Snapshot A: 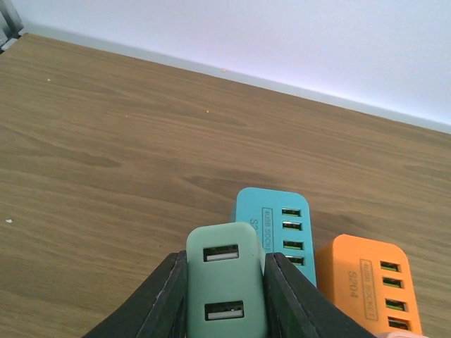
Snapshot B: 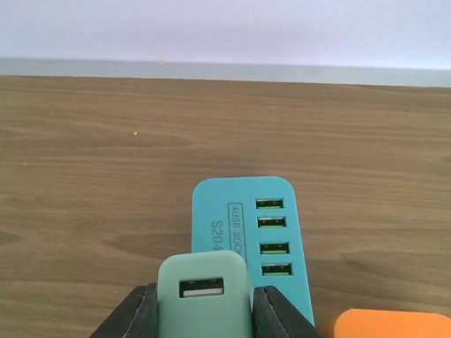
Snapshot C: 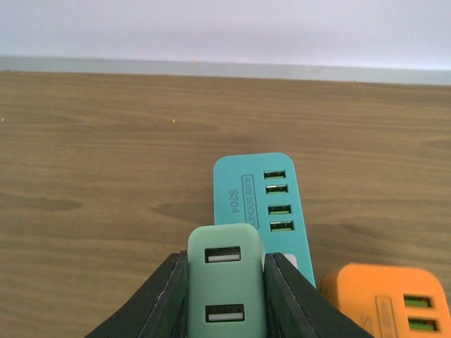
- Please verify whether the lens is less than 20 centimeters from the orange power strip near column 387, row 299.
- yep
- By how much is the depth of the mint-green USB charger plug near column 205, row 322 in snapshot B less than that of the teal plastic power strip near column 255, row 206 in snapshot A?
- 9.2 centimeters
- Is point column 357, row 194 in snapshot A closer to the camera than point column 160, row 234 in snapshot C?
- nope
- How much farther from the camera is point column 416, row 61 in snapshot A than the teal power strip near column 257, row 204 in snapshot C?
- 12.6 centimeters
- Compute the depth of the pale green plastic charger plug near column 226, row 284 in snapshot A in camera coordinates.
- 8.8 centimeters
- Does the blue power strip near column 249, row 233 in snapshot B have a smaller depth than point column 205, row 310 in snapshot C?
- nope
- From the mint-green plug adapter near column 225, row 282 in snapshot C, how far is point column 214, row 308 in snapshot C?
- 0.8 centimeters
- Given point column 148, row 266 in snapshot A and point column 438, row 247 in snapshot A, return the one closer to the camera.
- point column 148, row 266 in snapshot A
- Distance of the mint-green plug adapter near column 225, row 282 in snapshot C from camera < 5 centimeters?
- nope
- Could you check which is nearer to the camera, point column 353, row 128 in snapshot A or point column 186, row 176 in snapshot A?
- point column 186, row 176 in snapshot A
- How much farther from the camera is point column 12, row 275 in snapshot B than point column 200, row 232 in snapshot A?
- 7.6 centimeters
